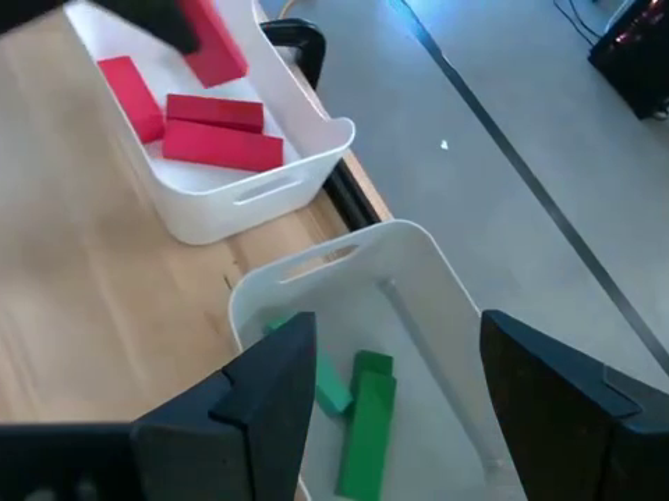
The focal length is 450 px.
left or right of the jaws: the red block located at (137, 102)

Left.

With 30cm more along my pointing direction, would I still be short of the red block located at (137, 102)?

No.

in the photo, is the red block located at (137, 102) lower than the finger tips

No.

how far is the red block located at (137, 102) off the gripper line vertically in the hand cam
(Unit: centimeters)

4.2cm up.

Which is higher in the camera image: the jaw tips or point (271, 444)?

The jaw tips.

